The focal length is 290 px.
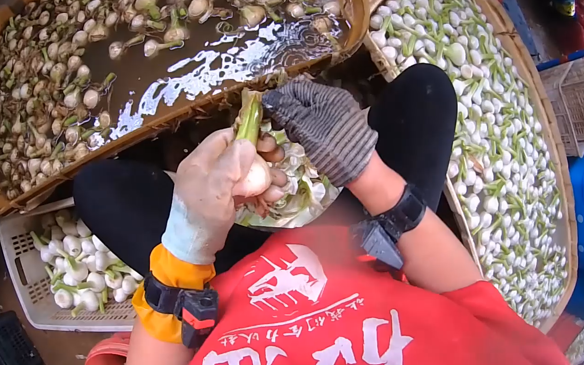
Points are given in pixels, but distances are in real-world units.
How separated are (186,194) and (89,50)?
2.000 feet

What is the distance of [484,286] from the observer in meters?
0.26

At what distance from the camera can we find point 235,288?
286 mm

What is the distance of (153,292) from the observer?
0.808ft

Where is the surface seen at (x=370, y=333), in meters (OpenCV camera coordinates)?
(0.065, 0.120, 0.198)

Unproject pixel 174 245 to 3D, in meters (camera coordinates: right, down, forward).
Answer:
(-0.108, 0.059, 0.242)

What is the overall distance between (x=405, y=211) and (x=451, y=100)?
0.26 m

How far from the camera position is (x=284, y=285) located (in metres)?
0.28

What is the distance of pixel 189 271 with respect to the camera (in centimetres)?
25.0

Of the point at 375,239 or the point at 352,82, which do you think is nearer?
the point at 375,239

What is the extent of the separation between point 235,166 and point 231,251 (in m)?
0.32

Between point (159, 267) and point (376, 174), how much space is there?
224mm

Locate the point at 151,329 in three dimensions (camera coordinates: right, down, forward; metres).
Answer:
(-0.145, 0.157, 0.245)

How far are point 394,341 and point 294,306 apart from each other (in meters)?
0.10

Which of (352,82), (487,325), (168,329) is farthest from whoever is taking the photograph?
(352,82)

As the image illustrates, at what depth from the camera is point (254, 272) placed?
30.5 cm

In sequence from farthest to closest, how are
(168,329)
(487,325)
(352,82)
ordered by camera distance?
(352,82), (168,329), (487,325)

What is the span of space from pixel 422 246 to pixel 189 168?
0.25 meters

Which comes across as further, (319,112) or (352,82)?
(352,82)

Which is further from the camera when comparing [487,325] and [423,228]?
[423,228]

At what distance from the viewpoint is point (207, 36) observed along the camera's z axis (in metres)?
0.57

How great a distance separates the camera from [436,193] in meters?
0.42

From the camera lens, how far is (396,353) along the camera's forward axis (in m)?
0.18
